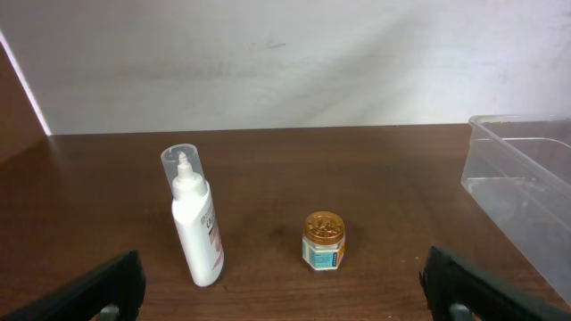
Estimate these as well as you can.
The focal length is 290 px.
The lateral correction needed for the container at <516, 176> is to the right.
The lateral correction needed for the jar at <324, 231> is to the right.
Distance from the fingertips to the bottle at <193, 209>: 16.4 cm.
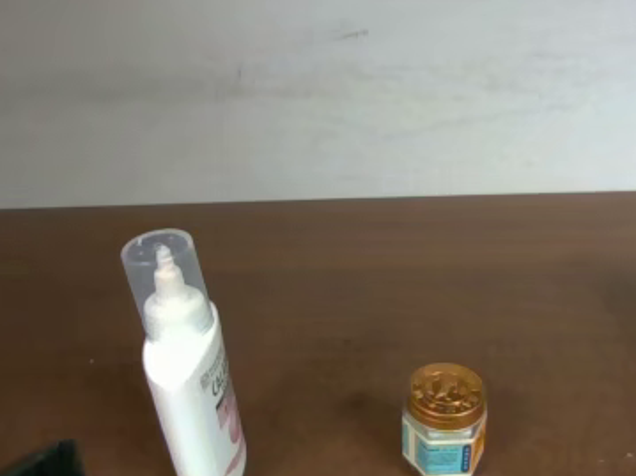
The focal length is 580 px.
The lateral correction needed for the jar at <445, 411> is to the right.
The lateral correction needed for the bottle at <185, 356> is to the left.
